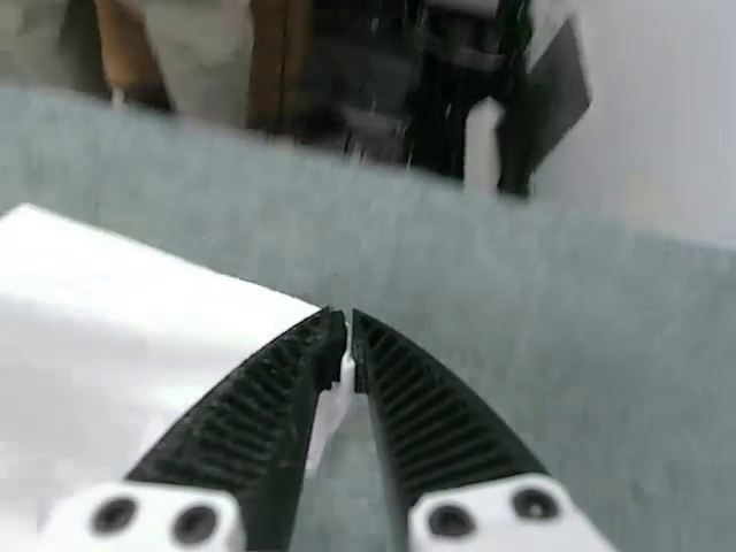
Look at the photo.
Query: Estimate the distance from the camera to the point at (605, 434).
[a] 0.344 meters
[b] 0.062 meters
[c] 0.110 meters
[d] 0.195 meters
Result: a
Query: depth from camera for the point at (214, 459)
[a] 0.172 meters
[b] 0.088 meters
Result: b
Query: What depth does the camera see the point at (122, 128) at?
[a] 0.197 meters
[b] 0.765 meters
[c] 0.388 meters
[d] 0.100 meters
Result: c
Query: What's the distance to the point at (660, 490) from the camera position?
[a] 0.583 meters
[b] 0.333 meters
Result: b
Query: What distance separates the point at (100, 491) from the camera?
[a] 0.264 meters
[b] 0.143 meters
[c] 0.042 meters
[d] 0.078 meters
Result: d
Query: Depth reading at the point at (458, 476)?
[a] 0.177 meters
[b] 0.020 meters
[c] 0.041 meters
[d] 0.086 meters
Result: d
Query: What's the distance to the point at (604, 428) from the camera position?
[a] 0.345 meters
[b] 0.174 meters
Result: a
